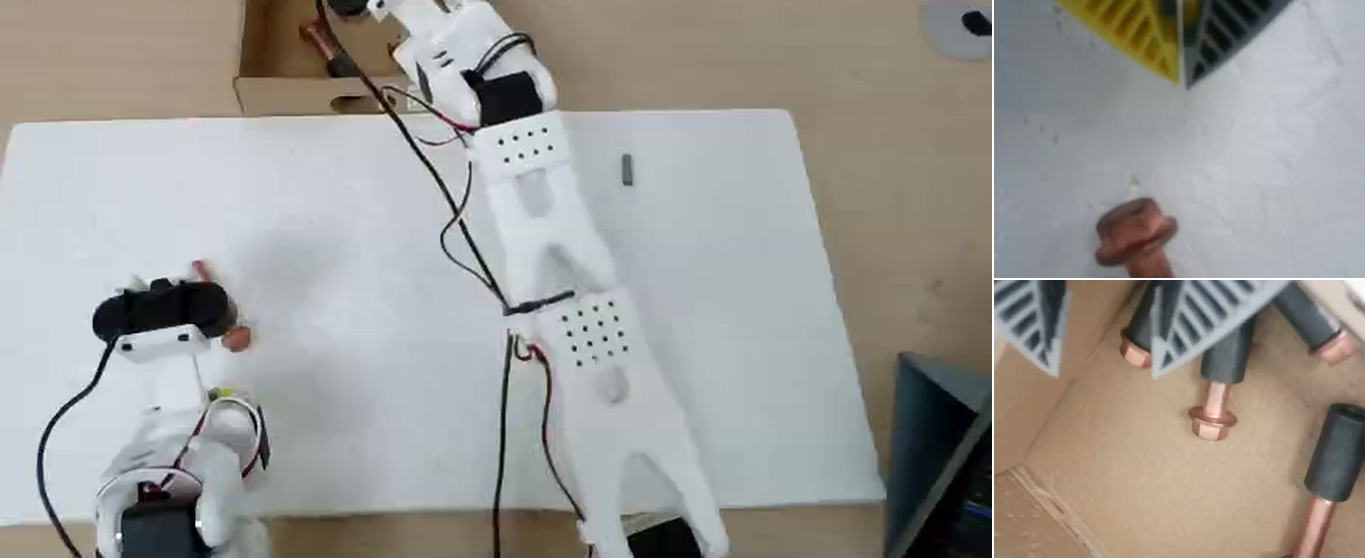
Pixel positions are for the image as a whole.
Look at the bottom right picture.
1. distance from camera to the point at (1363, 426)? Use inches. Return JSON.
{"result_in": 3.9}
